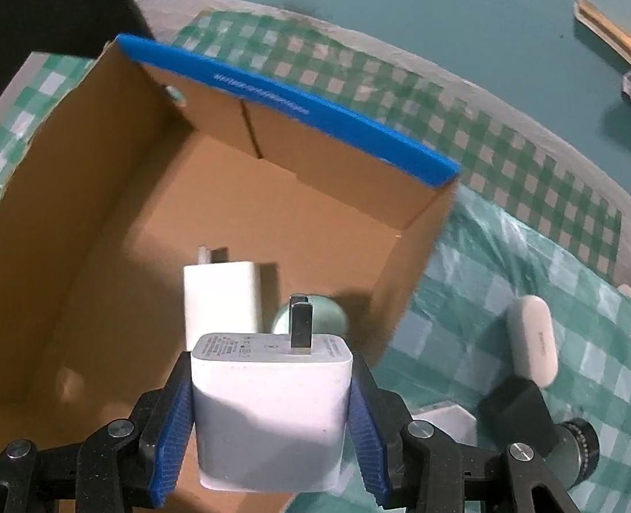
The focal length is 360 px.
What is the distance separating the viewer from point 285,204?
0.270m

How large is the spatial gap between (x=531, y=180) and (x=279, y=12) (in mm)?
662

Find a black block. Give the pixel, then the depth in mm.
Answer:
[519, 406], 205 mm

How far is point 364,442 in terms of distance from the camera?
0.279ft

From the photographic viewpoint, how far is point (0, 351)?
18.6 cm

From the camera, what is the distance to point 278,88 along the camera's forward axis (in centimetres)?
16.7

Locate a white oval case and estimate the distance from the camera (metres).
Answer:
(535, 343), 0.227 metres

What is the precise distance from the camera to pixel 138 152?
26.2cm

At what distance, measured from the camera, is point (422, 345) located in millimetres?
252

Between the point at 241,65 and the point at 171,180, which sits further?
the point at 241,65

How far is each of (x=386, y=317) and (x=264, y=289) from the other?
11.0 centimetres

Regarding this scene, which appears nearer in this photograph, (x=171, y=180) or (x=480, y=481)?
(x=480, y=481)

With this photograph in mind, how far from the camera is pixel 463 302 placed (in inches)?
10.19

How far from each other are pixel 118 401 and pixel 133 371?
0.030m

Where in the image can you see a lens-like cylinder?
[578, 443]

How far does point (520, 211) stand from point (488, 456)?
701 mm

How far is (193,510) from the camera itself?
21.9 cm

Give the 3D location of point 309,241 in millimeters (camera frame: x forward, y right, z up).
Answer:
(264, -5, 11)

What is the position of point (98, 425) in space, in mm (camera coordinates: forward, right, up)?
(229, -176, -140)

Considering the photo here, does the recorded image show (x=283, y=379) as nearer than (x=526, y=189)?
Yes
